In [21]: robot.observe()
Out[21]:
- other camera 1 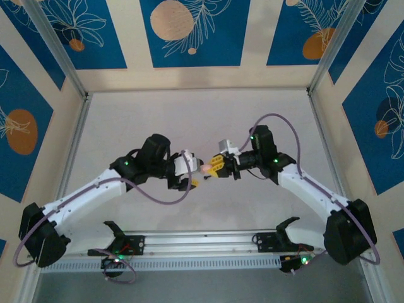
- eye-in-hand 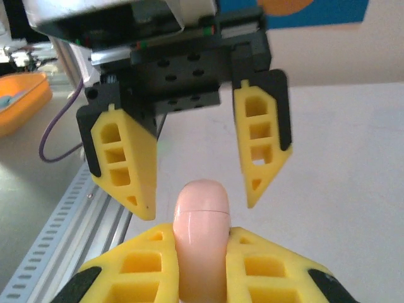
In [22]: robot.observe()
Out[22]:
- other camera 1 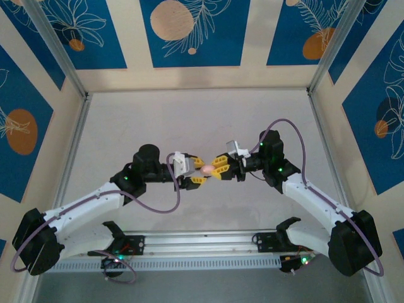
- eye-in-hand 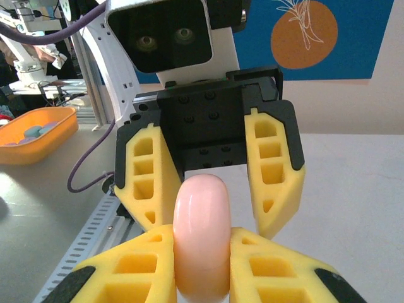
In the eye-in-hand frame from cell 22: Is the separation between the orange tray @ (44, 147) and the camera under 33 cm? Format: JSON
{"result": false}
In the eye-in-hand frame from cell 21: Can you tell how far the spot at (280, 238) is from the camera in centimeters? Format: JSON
{"result_cm": 32.8}
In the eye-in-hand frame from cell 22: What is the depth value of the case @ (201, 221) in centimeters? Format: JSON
{"result_cm": 7.8}
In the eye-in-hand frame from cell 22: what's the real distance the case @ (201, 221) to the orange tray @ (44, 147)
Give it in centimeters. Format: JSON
{"result_cm": 68.1}
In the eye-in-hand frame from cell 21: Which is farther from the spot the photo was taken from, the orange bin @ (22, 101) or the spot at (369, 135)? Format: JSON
{"result": "orange bin @ (22, 101)"}
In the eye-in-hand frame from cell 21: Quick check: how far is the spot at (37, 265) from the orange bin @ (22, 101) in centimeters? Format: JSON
{"result_cm": 43.9}
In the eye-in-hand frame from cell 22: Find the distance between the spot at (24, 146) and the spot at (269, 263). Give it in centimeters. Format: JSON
{"result_cm": 68.0}
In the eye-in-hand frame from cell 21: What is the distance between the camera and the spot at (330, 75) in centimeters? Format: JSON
{"result_cm": 69.6}
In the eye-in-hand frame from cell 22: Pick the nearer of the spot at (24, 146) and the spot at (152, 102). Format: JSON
{"result": "spot at (152, 102)"}
